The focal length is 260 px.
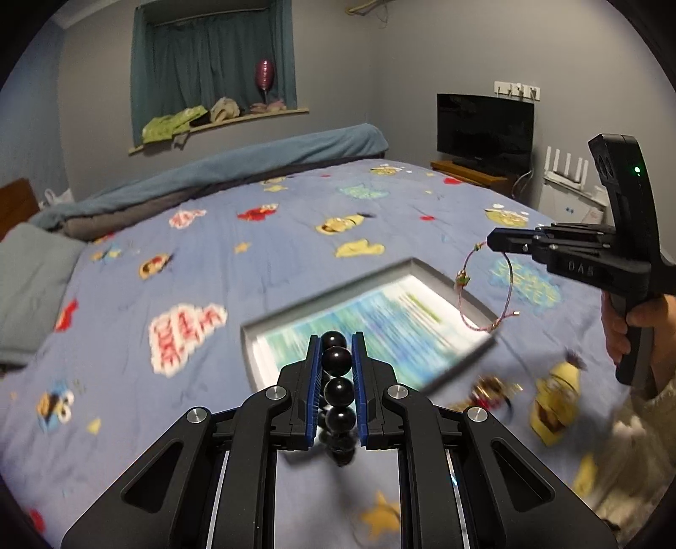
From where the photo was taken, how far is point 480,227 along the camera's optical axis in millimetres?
566

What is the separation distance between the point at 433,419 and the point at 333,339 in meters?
0.075

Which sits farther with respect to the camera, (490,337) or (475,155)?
(475,155)

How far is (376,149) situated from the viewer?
3.993 feet

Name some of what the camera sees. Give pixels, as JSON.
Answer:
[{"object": "black bead bracelet", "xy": [336, 359]}, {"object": "thin pink cord bracelet", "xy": [485, 291]}]

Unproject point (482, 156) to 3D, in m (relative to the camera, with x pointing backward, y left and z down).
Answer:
(-1.309, -0.896, -0.760)

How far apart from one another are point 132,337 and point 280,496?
0.368 m

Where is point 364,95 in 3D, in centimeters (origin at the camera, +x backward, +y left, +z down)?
(-213.3, -26.9, -184.8)

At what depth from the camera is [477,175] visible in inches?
48.81

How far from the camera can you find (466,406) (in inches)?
9.18

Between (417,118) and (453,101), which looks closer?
(453,101)

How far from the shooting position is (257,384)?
0.271 metres

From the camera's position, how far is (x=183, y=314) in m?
0.397

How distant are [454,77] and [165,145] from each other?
7.462 feet

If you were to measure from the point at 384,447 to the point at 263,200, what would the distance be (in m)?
0.882

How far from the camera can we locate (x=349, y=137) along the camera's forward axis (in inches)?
45.96

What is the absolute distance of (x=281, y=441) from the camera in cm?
6.0

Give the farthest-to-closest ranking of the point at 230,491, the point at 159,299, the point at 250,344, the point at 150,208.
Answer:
the point at 150,208 > the point at 159,299 > the point at 250,344 > the point at 230,491
